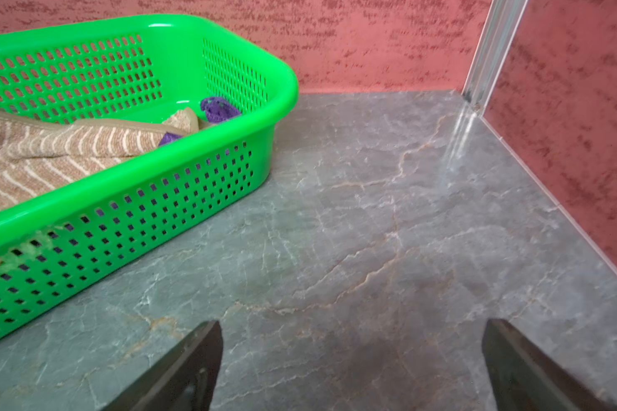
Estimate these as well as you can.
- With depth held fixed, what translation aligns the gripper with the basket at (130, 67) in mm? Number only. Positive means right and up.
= [-262, 51]
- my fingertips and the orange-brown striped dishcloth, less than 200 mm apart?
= No.
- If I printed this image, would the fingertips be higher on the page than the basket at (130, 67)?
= No.
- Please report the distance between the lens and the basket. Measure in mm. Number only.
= 331
